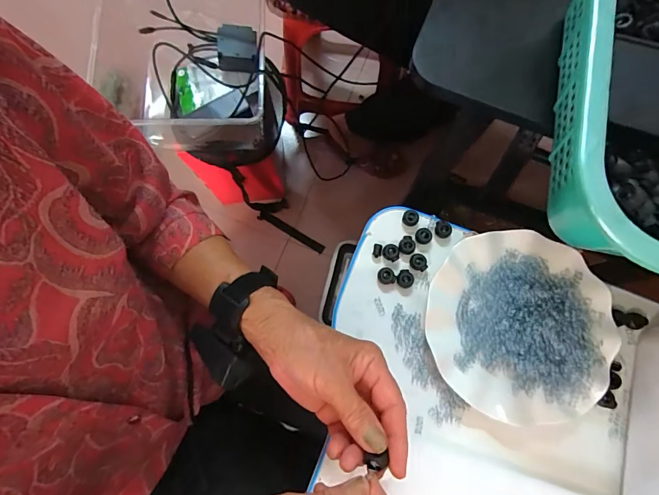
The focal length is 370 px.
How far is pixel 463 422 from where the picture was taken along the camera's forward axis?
14.44 inches

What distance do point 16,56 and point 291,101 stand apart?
928 mm

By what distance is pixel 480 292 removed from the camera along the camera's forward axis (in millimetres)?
383

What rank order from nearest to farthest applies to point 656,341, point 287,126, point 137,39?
point 656,341
point 137,39
point 287,126

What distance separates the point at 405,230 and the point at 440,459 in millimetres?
233

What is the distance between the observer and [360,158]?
1.089 metres

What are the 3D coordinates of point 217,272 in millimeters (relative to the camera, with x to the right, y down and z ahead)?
(-102, 22, 335)

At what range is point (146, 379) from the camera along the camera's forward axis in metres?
0.353

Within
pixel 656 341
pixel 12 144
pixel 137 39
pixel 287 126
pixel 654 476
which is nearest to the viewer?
pixel 12 144

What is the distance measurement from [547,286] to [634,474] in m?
0.181

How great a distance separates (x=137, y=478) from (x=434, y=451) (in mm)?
324

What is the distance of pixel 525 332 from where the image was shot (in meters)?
0.358

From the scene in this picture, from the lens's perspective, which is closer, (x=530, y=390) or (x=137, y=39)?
(x=530, y=390)

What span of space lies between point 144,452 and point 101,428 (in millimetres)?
94

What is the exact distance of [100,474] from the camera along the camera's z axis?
0.349 m

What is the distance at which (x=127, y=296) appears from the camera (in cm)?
28.9

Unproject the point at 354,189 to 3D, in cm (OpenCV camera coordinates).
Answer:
(7.5, -17.6, 112.4)

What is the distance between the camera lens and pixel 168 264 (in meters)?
0.355

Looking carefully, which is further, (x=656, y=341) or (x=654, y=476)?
(x=656, y=341)

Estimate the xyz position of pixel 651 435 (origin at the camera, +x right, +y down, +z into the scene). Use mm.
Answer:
(291, 170, 333)

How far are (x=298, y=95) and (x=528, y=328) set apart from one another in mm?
897

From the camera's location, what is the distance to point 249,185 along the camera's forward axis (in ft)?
3.165

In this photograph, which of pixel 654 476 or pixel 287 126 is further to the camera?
pixel 287 126
